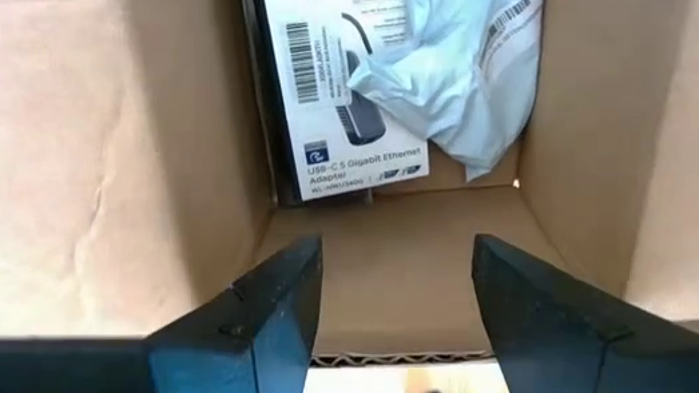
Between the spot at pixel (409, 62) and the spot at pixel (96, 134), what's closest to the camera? The spot at pixel (96, 134), by the look of it.
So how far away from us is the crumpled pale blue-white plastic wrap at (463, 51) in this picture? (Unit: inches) That's 9.4 in.
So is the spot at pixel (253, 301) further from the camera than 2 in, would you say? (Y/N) Y
